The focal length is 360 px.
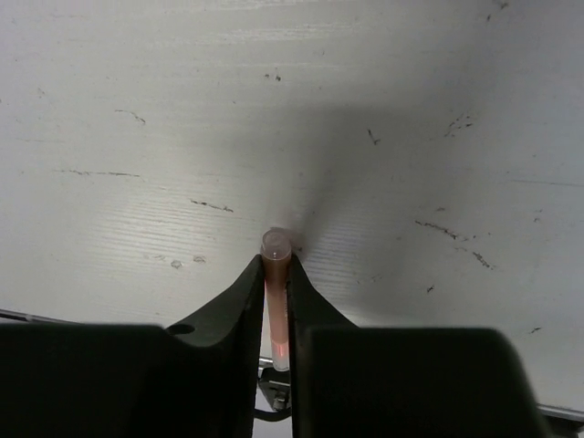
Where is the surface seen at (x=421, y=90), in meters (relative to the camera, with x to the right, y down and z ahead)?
(0.031, -0.032, 0.085)

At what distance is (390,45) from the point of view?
7.9cm

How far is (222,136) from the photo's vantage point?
4.25 inches

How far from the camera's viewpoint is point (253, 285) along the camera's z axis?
11.2cm

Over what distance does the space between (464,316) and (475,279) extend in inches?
1.11

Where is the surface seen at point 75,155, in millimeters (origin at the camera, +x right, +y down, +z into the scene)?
(-79, -25, 128)

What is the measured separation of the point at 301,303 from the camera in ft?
0.313

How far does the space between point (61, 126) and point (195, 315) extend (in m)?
0.084

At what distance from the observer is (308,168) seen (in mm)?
110

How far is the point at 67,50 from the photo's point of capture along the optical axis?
97mm

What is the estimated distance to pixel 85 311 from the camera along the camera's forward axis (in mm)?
247

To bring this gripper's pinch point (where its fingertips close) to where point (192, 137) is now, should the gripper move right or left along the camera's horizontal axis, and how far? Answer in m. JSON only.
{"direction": "left", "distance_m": 0.025}

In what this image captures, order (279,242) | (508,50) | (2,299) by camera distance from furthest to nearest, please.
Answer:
1. (2,299)
2. (279,242)
3. (508,50)

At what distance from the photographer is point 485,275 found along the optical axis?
130 mm

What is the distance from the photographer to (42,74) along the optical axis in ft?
0.343

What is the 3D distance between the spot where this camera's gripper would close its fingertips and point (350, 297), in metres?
0.038

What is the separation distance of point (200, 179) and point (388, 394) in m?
0.106

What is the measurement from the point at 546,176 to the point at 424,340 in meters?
0.087

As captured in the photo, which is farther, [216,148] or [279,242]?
[279,242]

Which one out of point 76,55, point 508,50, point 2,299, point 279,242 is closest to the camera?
point 508,50

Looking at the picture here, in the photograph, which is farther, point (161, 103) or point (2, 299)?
point (2, 299)

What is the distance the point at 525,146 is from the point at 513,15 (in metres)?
0.033

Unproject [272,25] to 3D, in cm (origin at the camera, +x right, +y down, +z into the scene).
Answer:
(-0.5, -4.6, 8.1)

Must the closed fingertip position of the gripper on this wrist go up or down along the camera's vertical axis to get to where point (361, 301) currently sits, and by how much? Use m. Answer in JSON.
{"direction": "down", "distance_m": 0.018}

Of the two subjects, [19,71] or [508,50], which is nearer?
[508,50]

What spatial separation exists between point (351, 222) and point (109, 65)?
0.286 feet

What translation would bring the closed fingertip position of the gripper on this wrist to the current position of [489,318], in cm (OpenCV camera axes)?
(9.0, 2.3, 0.1)
